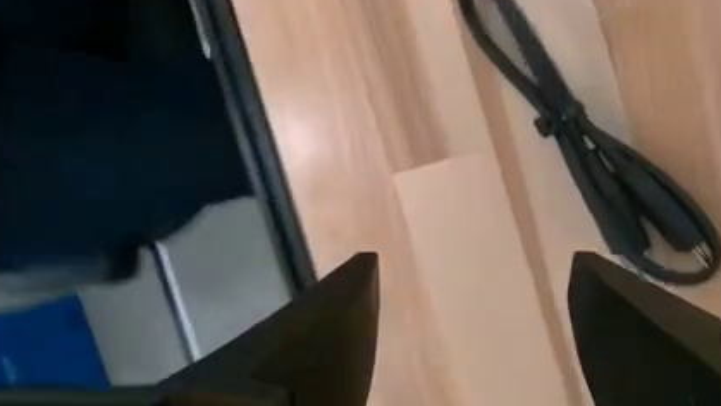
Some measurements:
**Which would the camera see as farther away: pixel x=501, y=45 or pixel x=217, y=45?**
pixel x=217, y=45

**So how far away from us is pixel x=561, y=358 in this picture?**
17.8 centimeters

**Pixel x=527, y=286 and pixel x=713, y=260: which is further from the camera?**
pixel x=527, y=286

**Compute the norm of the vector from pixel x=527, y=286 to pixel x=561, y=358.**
2.6 centimeters

